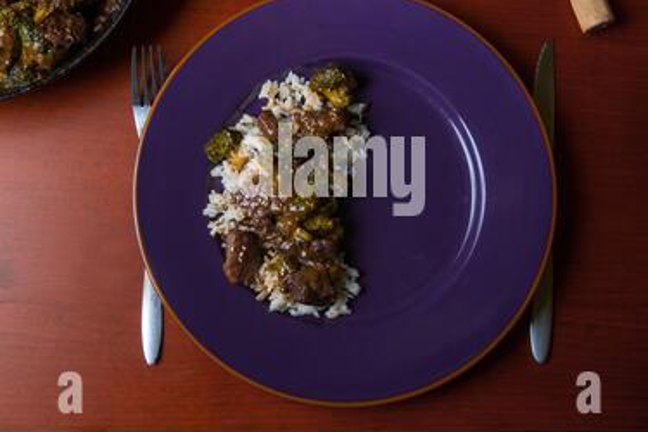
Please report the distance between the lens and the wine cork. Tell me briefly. About 73.7 centimeters from the camera.
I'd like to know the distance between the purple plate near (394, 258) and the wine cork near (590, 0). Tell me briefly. 22.6 centimeters or so.
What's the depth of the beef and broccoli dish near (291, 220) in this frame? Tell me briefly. 70.3 centimeters from the camera.
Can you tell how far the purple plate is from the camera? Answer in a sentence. The depth is 72.3 centimeters.
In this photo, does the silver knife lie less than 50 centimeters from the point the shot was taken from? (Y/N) N
